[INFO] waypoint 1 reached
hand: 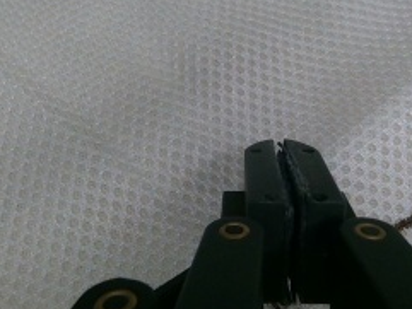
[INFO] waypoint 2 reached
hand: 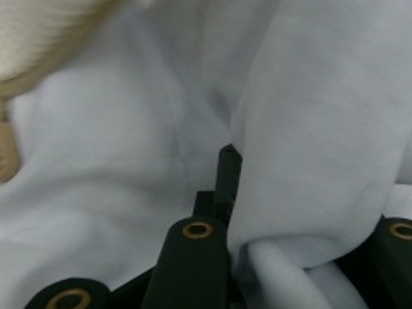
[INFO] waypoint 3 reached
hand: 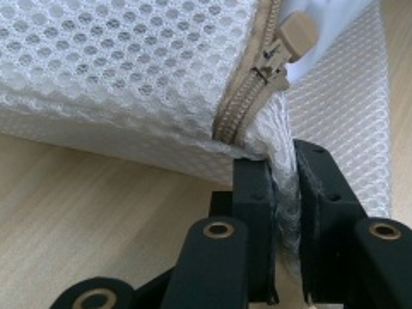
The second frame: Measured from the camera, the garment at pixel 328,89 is 0.06 meters away.
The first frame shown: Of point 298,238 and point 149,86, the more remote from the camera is point 149,86.
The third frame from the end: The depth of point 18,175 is 0.15 meters.
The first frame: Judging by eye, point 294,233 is 0.08 meters from the camera.
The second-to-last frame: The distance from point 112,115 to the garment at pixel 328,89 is 0.09 meters.
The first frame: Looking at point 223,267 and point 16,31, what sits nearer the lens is point 223,267.
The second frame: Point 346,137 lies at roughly 0.06 meters from the camera.
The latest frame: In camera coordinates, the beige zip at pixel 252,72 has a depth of 0.09 meters.
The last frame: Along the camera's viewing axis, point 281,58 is 0.09 meters out.
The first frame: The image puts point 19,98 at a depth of 0.16 meters.
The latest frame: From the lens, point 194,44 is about 0.09 meters away.
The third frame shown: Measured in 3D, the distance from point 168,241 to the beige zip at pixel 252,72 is 0.06 meters.
